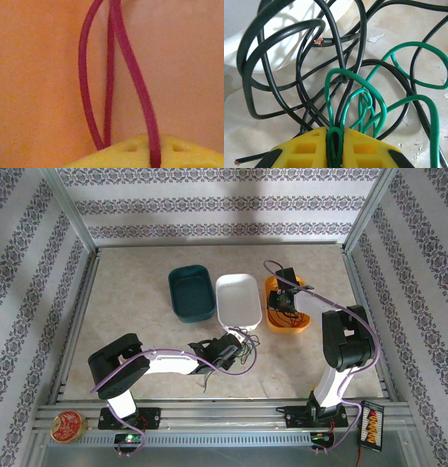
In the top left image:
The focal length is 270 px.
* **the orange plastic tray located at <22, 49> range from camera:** 3.5 in
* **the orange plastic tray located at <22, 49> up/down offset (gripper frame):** up: 1.3 in
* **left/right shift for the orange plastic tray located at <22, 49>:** left: 1.7 in
